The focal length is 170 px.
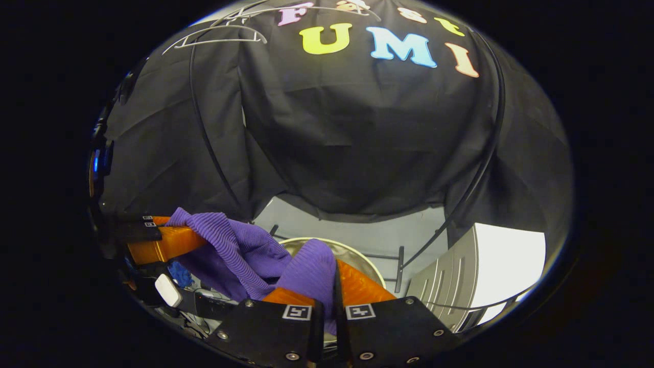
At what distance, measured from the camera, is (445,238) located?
91.9 centimetres

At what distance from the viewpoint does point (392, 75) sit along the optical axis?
512mm

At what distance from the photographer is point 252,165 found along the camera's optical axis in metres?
1.038

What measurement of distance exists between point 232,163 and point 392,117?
0.971 m

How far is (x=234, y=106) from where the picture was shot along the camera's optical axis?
76.7 centimetres

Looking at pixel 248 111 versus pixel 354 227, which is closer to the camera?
pixel 248 111

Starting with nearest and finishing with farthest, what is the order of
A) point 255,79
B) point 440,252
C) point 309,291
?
point 309,291
point 255,79
point 440,252

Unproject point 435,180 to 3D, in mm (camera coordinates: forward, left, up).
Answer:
(877, -681, 51)

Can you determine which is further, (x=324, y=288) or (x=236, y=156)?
(x=236, y=156)

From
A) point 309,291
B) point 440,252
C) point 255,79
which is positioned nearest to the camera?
point 309,291

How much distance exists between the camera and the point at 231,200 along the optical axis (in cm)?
101.4

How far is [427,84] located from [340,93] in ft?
1.412

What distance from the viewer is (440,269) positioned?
438 mm

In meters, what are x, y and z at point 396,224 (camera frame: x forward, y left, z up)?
(1.073, -0.486, -0.295)

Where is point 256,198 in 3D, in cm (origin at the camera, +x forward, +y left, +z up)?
(119.2, 56.4, -9.6)

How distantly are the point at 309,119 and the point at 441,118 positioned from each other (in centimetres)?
67.1

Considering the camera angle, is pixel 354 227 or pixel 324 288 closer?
pixel 324 288

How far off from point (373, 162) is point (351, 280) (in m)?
0.804

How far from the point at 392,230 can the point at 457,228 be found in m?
0.509

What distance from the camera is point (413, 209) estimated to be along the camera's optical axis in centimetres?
107.2

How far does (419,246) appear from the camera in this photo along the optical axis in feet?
3.031

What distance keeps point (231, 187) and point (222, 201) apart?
0.151 meters

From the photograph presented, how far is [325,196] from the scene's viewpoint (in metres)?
1.085
